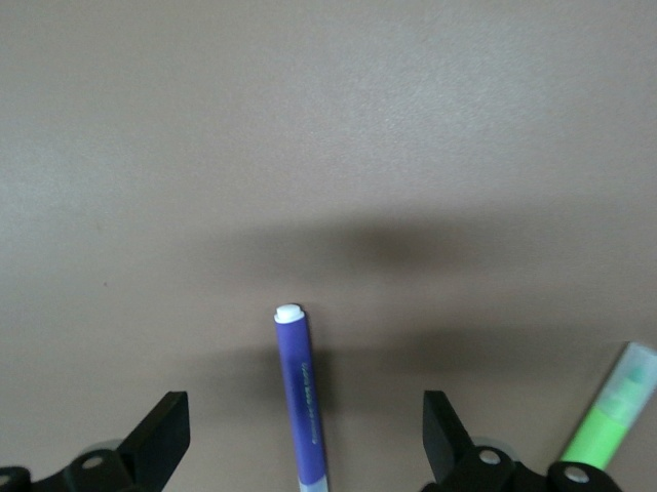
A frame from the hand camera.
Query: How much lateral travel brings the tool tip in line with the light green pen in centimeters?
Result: right: 14.1 cm
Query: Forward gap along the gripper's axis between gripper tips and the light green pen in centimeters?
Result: 1.3 cm
